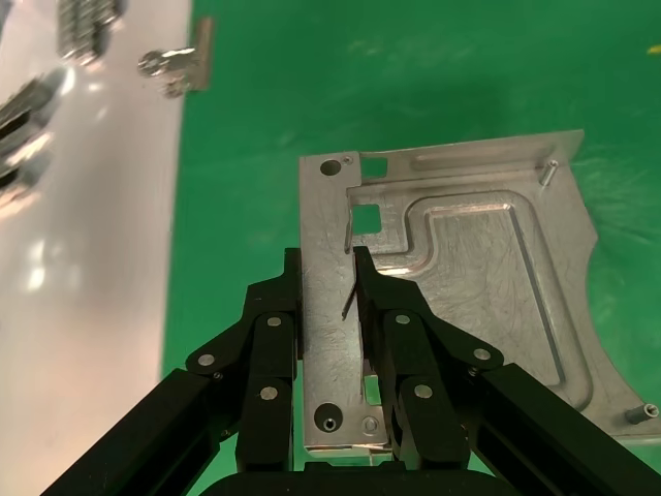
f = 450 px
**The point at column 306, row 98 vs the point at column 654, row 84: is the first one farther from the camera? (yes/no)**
Yes

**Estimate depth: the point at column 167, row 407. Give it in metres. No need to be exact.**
0.09 m

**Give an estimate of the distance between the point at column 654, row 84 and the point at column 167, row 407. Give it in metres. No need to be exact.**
0.27 m

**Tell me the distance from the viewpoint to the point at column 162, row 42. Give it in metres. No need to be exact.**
0.54 m

